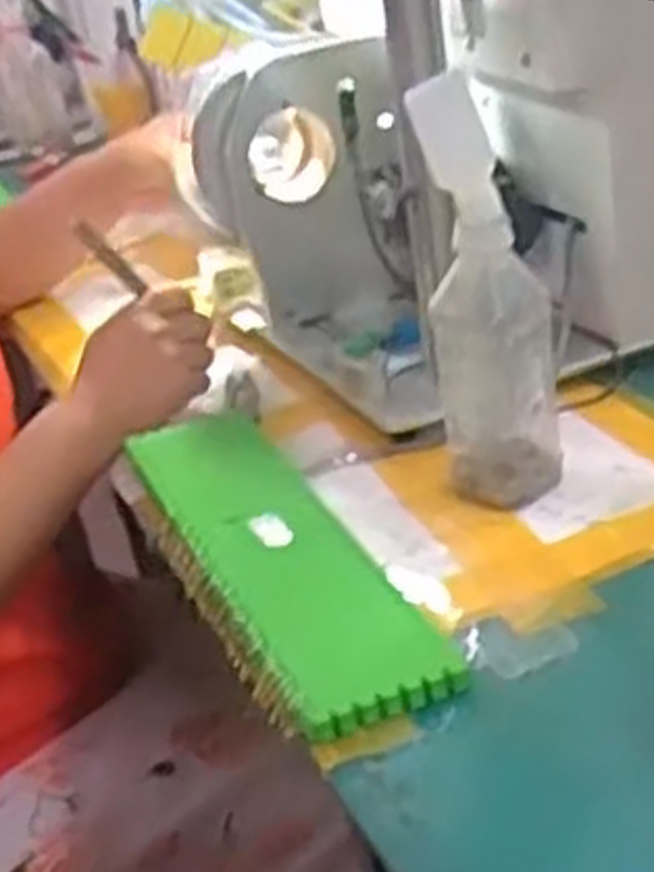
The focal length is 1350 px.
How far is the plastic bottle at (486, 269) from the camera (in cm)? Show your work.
Endpoints: (458, 69), (509, 508)
Physical size ~ 24.3 cm
Size in the image = sqrt((509 - 458)**2 + (508 - 69)**2) = 442 px
Depth = focal length * physical size / size in the image = 1350 * 24.3 / 442 = 74.2 cm
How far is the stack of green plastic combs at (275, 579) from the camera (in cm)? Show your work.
Endpoints: (140, 435), (398, 717)
Physical size ~ 21.3 cm
Size in the image = sqrt((398 - 140)**2 + (717 - 435)**2) = 382 px
Depth = focal length * physical size / size in the image = 1350 * 21.3 / 382 = 75.3 cm
